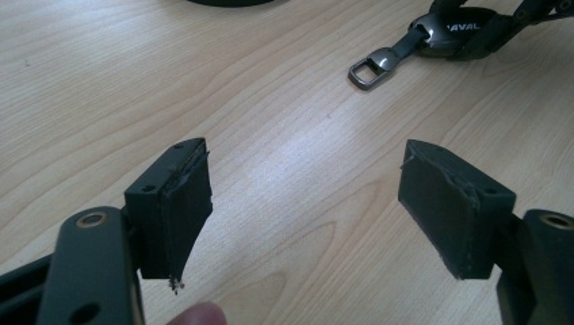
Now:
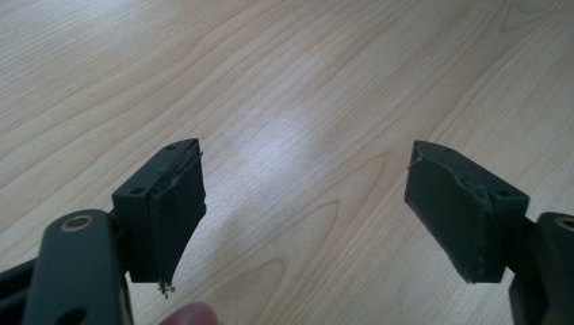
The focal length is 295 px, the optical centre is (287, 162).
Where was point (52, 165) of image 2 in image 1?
[81, 180]
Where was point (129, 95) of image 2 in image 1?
[152, 120]
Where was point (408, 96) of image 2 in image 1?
[399, 131]
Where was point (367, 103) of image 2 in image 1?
[363, 136]
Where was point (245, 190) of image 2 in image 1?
[252, 209]
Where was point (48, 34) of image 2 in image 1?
[84, 65]
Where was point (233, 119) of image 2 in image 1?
[244, 146]
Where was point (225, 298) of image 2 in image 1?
[231, 306]
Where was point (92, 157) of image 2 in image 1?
[117, 174]
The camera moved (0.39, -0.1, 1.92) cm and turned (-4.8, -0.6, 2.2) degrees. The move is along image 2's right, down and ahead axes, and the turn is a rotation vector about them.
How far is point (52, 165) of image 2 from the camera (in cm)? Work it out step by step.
Same point in image 1: (81, 180)
Lens distortion: small
With the camera's turn undone = (81, 180) rotated by (4.8, 0.6, -2.2) degrees = (86, 163)
Shift in x = 86 - 52 = 34 px
Pixels from centre = 86 - 287 = -201 px
Depth = (focal length · move right - pixels from centre · move ahead) / shift = (295 · 0.39 - (-201) · 1.92) / 34 = (115.05 - (-385.92)) / 34 = 500.97 / 34 = 14.7 cm
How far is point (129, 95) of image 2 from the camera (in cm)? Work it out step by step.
Same point in image 1: (152, 120)
Lens distortion: small
With the camera's turn undone = (152, 120) rotated by (4.8, 0.6, -2.2) degrees = (152, 100)
Shift in x = 152 - 129 = 23 px
Pixels from centre = 152 - 287 = -135 px
Depth = (focal length · move right - pixels from centre · move ahead) / shift = (295 · 0.39 - (-135) · 1.92) / 23 = (115.05 - (-259.2)) / 23 = 374.25 / 23 = 16.3 cm
